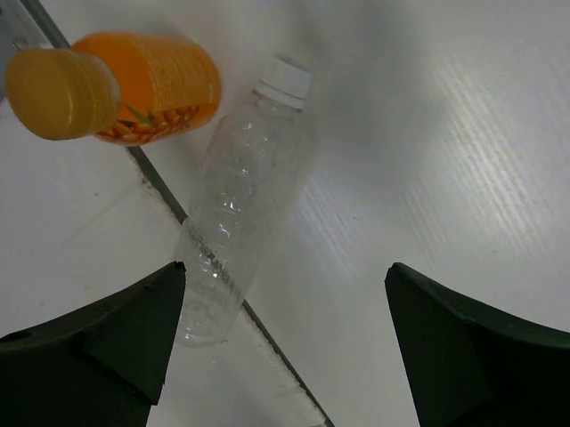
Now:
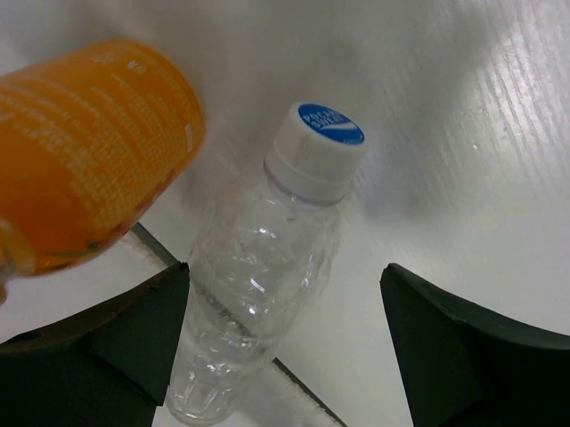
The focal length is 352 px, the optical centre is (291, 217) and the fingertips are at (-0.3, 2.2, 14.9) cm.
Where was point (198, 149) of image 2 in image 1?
[214, 106]
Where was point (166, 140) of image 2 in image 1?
[198, 83]
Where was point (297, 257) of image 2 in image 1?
[277, 162]
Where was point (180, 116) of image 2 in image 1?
[206, 74]
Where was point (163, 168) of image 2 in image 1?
[194, 98]
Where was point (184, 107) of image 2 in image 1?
[209, 71]
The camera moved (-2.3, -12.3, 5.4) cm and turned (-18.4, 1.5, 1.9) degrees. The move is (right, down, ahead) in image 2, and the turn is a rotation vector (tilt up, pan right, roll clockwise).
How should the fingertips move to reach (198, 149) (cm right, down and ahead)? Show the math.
Same point in image 1: (214, 106)
Lens distortion: small
With the camera's turn undone = (214, 106) rotated by (18.4, -1.5, -1.9) degrees = (183, -36)
Parallax in y = -36 - 149 = -185 px
Pixels from centre = -36 - 217 = -253 px
Depth = (focal length · move down - pixels from centre · move ahead) / parallax = (352 · (-12.3) - (-253) · 5.4) / (-185) = (-4329.6 - (-1366.2)) / (-185) = -2963.4 / (-185) = 16.0 cm
Right of the camera = (x - centre x) · depth / focal length = (198 - 291) · 16.0 / 352 = -4.2 cm
Down from the camera = (y - centre y) · depth / focal length = (149 - 217) · 16.0 / 352 = -3.1 cm
From the fingertips = (right, down, depth) - fingertips = (-4.2, -3.1, 16.0) - (-0.3, 2.2, 14.9) = (-3.9, -5.3, 1.1) cm
Between the fingers? no
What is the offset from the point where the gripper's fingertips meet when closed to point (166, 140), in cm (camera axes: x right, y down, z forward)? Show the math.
Same point in image 1: (198, 83)
Lens distortion: small
With the camera's turn undone = (198, 83) rotated by (18.4, -1.5, -1.9) degrees = (160, -68)
Parallax in y = -68 - 140 = -208 px
Pixels from centre = -68 - 217 = -285 px
Depth = (focal length · move down - pixels from centre · move ahead) / parallax = (352 · (-12.3) - (-285) · 5.4) / (-208) = (-4329.6 - (-1539)) / (-208) = -2790.6 / (-208) = 13.4 cm
Right of the camera = (x - centre x) · depth / focal length = (166 - 291) · 13.4 / 352 = -4.8 cm
Down from the camera = (y - centre y) · depth / focal length = (140 - 217) · 13.4 / 352 = -2.9 cm
From the fingertips = (right, down, depth) - fingertips = (-4.8, -2.9, 13.4) - (-0.3, 2.2, 14.9) = (-4.5, -5.1, -1.5) cm
Between the fingers? no
